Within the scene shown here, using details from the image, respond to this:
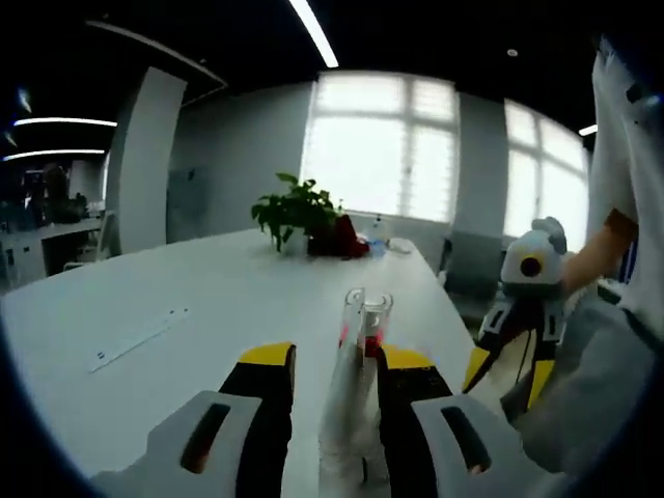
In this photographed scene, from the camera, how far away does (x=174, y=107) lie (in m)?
1.80

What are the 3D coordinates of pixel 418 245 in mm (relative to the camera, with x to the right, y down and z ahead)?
(895, -25, 2282)

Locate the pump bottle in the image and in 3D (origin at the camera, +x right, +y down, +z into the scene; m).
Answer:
(366, 311), at (0.024, 0.050, 0.166)

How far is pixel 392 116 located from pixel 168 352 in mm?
2707

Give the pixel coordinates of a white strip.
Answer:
(137, 337)

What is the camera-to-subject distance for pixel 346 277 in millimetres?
738

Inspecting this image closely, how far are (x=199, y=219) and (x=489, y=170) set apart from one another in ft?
12.65

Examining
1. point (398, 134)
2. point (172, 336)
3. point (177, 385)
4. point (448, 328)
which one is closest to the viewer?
point (177, 385)

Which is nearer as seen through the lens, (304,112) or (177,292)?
(177,292)

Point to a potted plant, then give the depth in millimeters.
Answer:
[295,213], 863 millimeters

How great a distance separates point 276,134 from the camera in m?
2.39

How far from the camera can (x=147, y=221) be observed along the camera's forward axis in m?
1.93

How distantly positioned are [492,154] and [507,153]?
0.26 metres

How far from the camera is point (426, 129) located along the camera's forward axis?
2.10m

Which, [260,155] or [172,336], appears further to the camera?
[260,155]

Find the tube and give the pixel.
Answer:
(348,410)

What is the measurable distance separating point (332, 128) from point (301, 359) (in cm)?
255.0

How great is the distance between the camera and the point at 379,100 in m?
2.15

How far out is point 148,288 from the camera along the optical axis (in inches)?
16.28

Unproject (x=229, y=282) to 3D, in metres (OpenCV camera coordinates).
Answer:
(-0.299, 0.098, 0.562)

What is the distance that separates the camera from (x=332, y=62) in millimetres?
1790
